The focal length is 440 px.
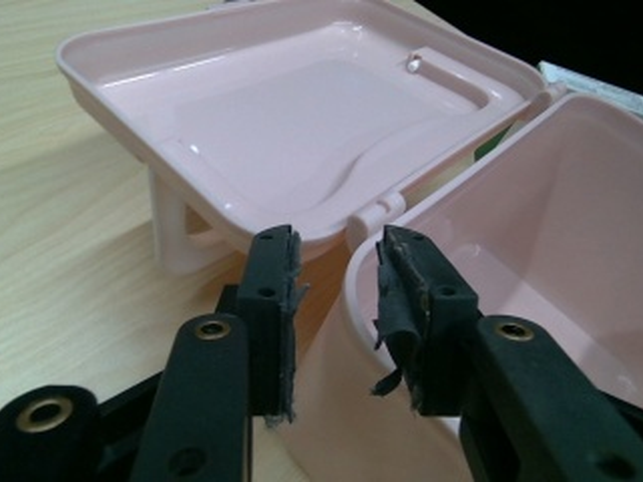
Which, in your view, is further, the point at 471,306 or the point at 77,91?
the point at 77,91

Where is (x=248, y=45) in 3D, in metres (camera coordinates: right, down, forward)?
(-0.044, -0.117, 0.258)

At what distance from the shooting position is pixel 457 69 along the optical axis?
26.7 cm

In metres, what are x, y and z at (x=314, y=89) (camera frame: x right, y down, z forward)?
(-0.004, -0.086, 0.247)

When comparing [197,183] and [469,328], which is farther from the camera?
[197,183]

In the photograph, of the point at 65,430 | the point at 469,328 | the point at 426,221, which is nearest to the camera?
the point at 65,430

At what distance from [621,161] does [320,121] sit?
16.4cm

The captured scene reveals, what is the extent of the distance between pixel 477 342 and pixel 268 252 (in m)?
0.043

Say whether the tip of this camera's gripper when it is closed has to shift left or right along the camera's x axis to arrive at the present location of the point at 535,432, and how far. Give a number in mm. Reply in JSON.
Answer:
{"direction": "right", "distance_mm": 22}

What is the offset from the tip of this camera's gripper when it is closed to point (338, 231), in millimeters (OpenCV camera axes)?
(1, -10, 20)

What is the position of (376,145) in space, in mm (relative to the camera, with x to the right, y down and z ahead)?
(25, -43, 199)

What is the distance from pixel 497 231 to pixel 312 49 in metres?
0.175

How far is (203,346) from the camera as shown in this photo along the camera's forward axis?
66 millimetres

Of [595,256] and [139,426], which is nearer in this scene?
[139,426]

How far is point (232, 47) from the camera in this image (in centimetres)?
25.0

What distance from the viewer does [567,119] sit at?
0.789ft

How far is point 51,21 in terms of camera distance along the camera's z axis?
360 mm

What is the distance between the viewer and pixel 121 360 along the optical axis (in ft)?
0.694

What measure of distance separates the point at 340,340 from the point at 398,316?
30 millimetres

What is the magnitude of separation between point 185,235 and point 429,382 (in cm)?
15.9

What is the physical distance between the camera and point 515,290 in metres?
0.308

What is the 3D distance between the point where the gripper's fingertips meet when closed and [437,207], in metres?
0.055

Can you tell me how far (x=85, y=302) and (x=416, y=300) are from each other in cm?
20.2

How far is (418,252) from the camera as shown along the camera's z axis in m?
0.093

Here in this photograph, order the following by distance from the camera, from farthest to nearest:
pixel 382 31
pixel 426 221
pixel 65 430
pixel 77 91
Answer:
1. pixel 382 31
2. pixel 77 91
3. pixel 426 221
4. pixel 65 430

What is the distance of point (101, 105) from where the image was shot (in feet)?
0.539

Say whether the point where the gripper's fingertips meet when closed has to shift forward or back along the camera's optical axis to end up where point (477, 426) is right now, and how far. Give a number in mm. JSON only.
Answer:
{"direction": "back", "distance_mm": 41}
